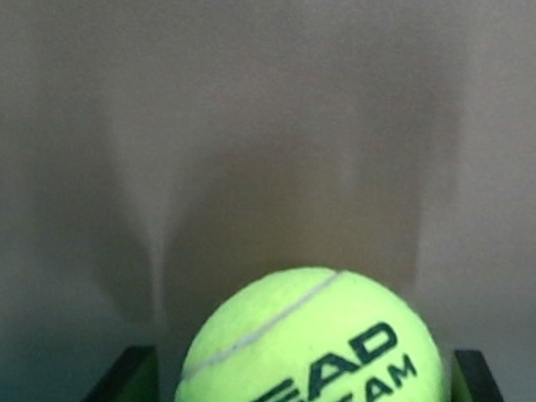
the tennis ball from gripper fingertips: 36mm
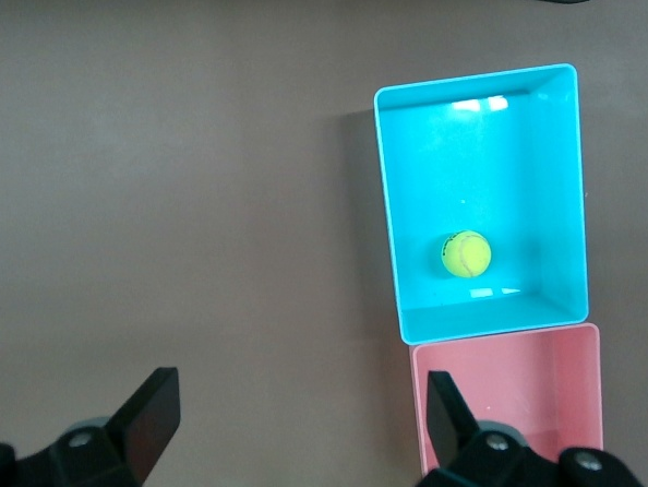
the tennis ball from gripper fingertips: 443mm
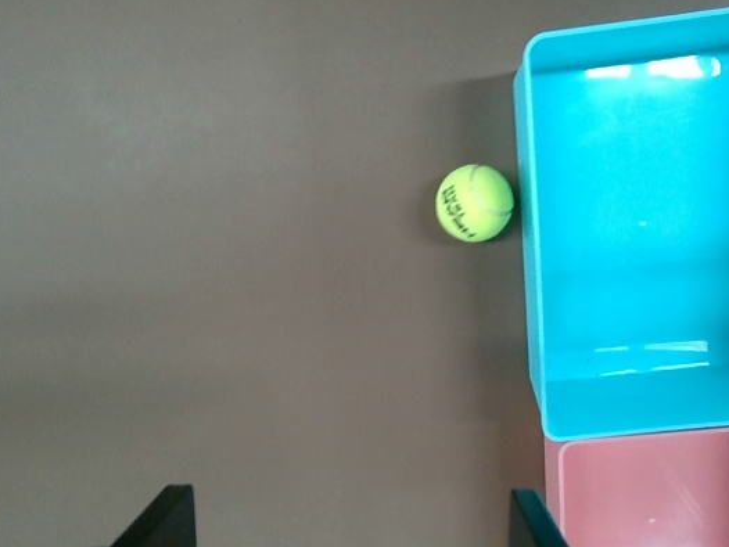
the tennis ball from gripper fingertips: 323mm
